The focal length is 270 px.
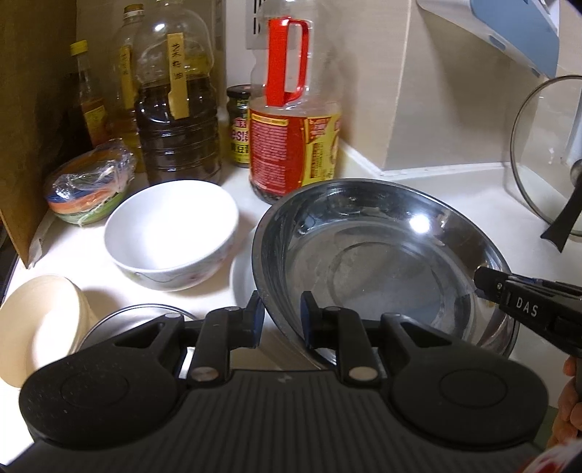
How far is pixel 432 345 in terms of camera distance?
73 millimetres

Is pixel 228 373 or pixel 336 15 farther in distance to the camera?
pixel 336 15

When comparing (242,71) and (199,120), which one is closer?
(199,120)

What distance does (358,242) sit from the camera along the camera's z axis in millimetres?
222

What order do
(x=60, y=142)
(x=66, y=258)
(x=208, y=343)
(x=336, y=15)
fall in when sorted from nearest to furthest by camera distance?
(x=208, y=343)
(x=66, y=258)
(x=336, y=15)
(x=60, y=142)

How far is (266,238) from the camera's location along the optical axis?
18.4 centimetres

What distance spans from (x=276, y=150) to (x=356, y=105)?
0.134 m

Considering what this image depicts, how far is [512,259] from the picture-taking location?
282 millimetres

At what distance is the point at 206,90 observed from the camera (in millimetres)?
299

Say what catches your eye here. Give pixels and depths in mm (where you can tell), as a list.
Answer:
- empty white bowl (171,237): 274 mm
- cream bowl (40,328)

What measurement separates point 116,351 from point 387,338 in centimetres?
8.6

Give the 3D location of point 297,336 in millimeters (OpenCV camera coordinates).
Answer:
(6, 50, 120)

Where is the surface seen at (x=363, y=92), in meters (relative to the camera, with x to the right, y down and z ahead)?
(0.101, -0.173, 0.302)

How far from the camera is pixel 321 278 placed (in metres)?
0.196

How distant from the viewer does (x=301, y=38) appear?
0.223 m

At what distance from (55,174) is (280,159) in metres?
0.339

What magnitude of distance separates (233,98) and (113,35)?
0.804 feet

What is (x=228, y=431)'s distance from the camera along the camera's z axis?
0.133 feet
